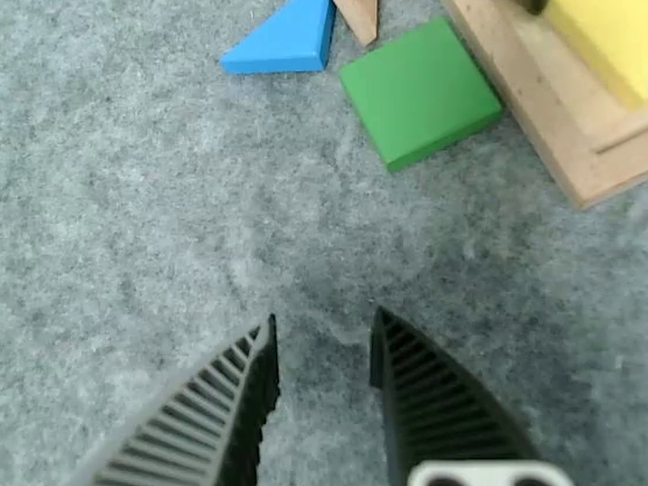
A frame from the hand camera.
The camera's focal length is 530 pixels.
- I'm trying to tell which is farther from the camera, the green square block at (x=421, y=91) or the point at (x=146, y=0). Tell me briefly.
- It's the point at (x=146, y=0).
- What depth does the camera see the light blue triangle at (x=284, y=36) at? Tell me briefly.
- About 16.2 centimetres.
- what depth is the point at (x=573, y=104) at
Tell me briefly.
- The point at (x=573, y=104) sits about 13.8 centimetres away.
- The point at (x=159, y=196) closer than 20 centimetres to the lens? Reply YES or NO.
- YES
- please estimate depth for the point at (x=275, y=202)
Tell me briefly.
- That's 15.7 centimetres.
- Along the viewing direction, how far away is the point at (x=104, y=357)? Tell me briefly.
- It's roughly 15.8 centimetres from the lens.
